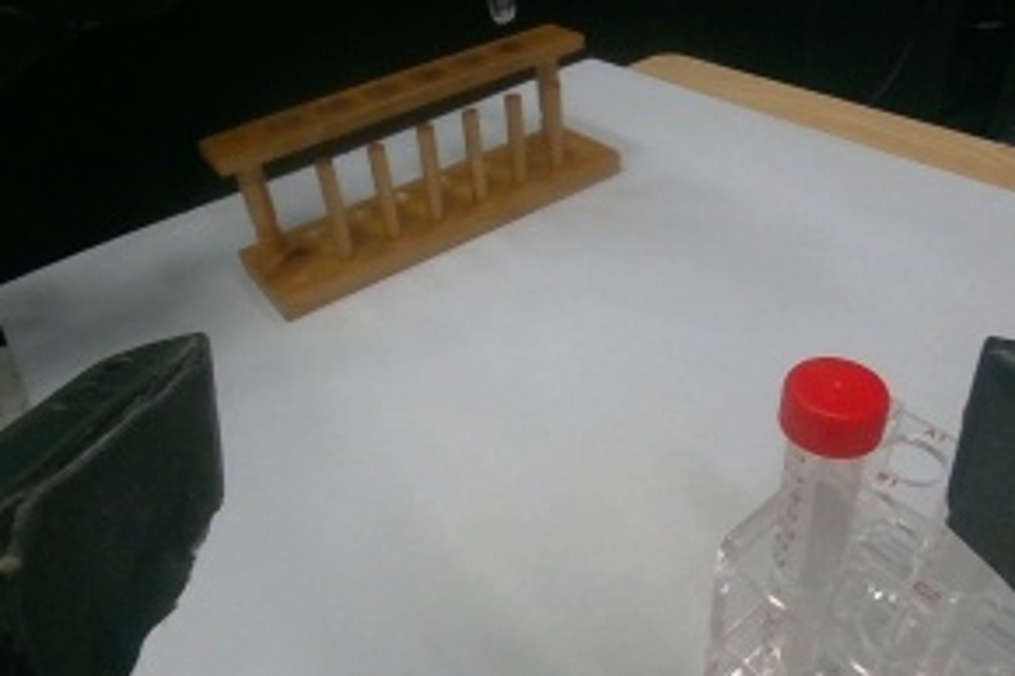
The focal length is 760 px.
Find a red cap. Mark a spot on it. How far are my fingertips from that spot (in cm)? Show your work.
Where the fingertips would meet: at (566, 365), depth ~ 11.2 cm
Red cap: at (834, 397), depth ~ 15.4 cm
Forward = object depth - fingertip depth = 15.4 - 11.2 = 4.2 cm
Right of the fingertips ~ 5.8 cm
Down from the fingertips ~ 0.9 cm
Straight-line distance = sqrt(forward**2 + right**2 + down**2) = sqrt(4.2**2 + 5.8**2 + 0.9**2) = 7.2 cm
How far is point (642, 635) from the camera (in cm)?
25.0
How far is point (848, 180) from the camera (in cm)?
46.7
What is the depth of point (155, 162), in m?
1.142
